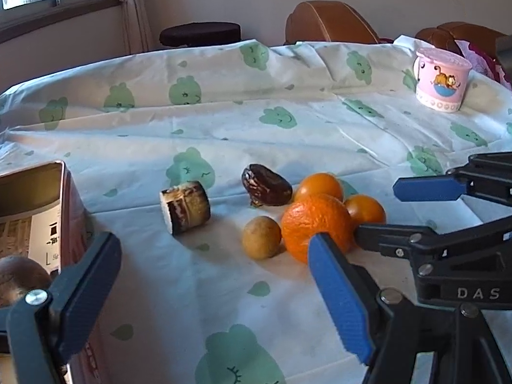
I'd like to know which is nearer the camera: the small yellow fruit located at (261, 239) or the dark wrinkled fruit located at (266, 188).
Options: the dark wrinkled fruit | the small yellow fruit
the small yellow fruit

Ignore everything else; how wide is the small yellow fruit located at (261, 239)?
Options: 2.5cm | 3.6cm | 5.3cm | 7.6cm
2.5cm

